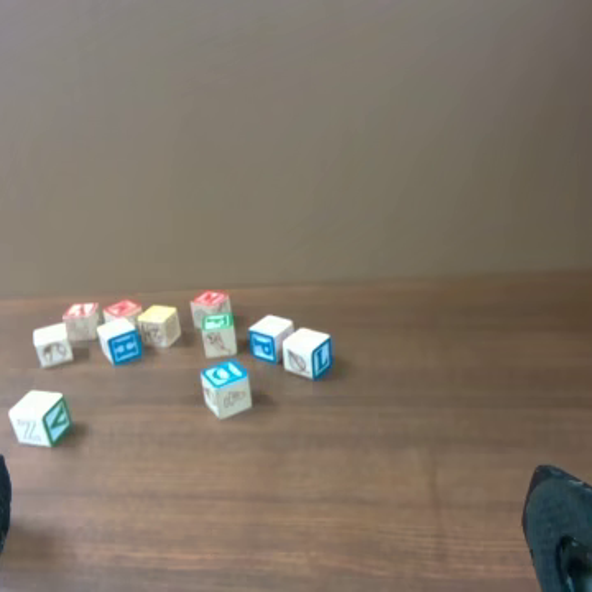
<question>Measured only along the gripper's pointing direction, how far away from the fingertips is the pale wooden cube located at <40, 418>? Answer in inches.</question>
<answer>9.9 in</answer>
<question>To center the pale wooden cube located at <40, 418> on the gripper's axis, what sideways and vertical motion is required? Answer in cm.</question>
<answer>Left by 17.2 cm, then down by 17.9 cm</answer>
